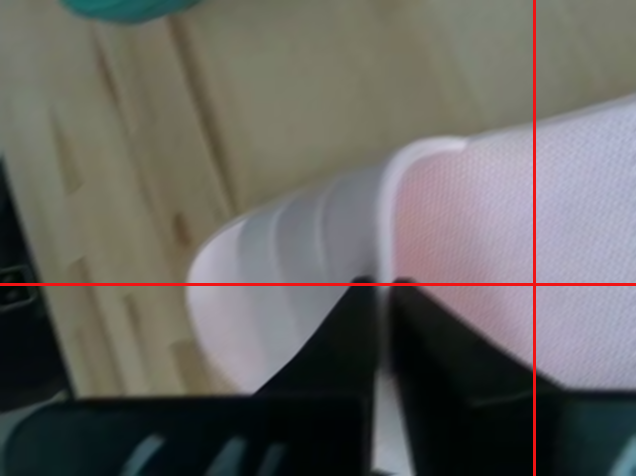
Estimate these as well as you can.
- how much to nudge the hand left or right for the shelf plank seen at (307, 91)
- Around 0.037 m to the left.
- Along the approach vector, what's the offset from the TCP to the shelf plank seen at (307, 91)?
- Still 0.293 m.
